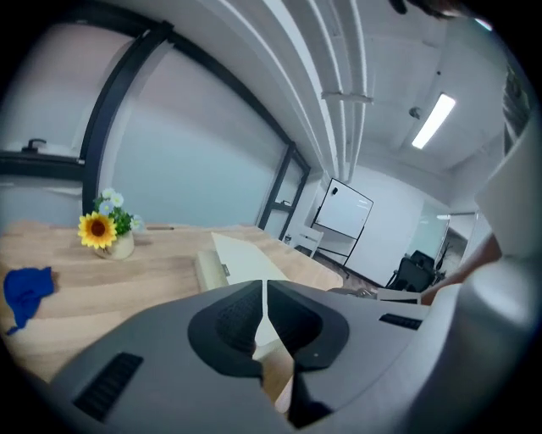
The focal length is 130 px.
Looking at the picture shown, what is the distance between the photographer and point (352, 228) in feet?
7.868

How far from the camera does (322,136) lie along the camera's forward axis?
1.444 metres

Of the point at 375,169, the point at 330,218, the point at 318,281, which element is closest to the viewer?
the point at 318,281

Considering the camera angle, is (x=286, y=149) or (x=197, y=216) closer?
(x=197, y=216)

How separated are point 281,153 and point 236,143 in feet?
2.397

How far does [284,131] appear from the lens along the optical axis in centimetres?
132.2

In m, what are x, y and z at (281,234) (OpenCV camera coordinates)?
(0.252, 0.340, 2.594)

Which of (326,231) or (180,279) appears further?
(326,231)

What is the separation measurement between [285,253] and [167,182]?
886mm

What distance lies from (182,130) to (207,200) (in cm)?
57.0

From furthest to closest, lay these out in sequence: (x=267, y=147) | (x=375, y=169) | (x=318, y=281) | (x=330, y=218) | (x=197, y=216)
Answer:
1. (x=375, y=169)
2. (x=330, y=218)
3. (x=267, y=147)
4. (x=197, y=216)
5. (x=318, y=281)

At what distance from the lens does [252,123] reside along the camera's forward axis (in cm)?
101.2

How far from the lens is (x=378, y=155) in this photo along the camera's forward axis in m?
2.497

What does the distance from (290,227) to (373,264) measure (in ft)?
7.779

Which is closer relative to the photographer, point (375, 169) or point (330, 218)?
point (330, 218)

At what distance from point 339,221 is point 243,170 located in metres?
2.052

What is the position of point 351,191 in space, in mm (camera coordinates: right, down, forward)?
(1600, -526, 2218)

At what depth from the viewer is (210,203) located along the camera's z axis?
1051 millimetres

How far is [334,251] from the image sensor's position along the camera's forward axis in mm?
2784

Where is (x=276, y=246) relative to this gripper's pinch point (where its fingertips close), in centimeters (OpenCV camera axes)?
(3.7, 12.6, 68.0)

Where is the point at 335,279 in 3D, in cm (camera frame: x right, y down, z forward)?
(37.1, 34.4, 62.5)

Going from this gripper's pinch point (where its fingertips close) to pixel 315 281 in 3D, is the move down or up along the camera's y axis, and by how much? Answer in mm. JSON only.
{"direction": "down", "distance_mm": 244}

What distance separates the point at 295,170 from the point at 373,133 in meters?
2.479

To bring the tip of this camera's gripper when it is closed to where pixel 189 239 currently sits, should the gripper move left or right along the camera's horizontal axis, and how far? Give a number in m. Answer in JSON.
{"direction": "left", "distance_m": 0.346}

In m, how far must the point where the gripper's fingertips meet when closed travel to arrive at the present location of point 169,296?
0.297

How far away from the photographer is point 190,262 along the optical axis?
36.7 cm

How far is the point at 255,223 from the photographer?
1747mm
